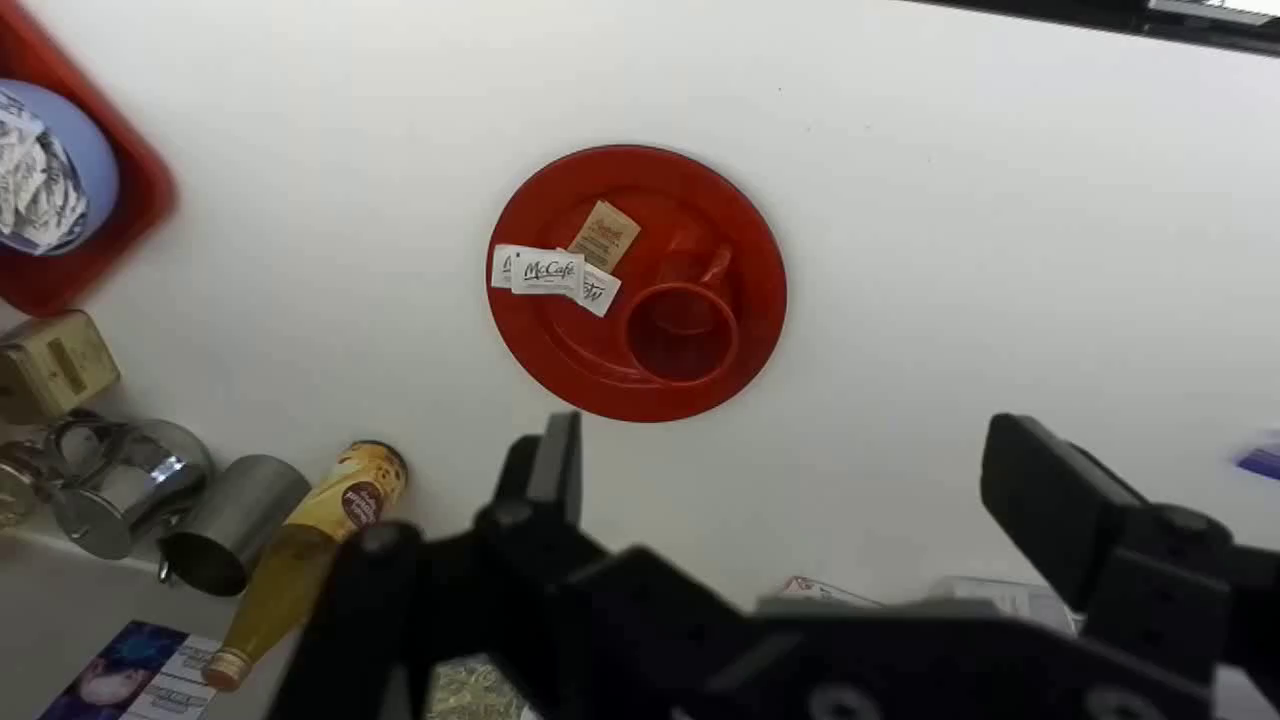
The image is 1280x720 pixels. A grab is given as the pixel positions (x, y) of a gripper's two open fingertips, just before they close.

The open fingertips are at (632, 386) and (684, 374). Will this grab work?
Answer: No

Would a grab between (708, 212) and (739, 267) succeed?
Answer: No

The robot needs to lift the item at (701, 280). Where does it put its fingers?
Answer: [[693, 297], [749, 282]]

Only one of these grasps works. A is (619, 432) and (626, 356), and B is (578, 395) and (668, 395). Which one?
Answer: A

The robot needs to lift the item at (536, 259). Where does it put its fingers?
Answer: [[488, 226], [583, 269]]

